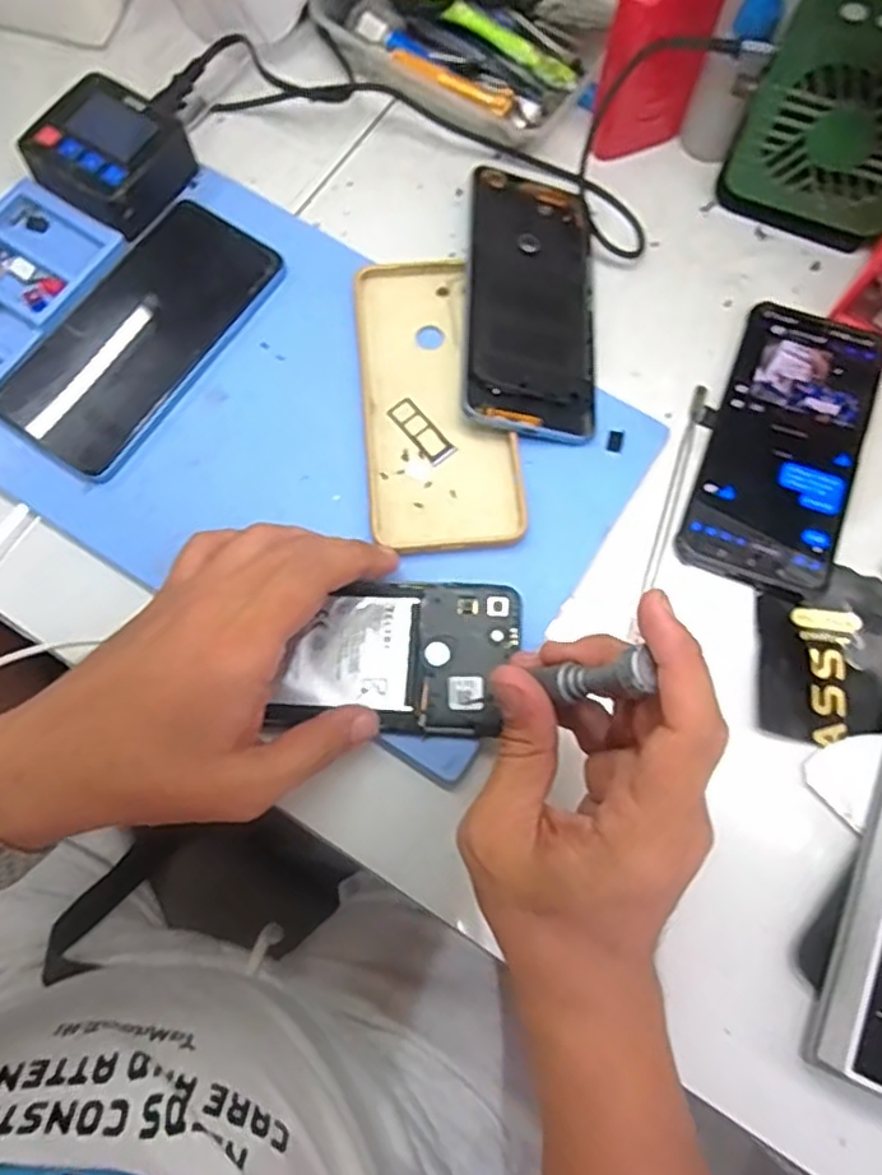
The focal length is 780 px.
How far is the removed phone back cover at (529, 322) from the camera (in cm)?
43.0
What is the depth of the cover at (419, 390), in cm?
41.5
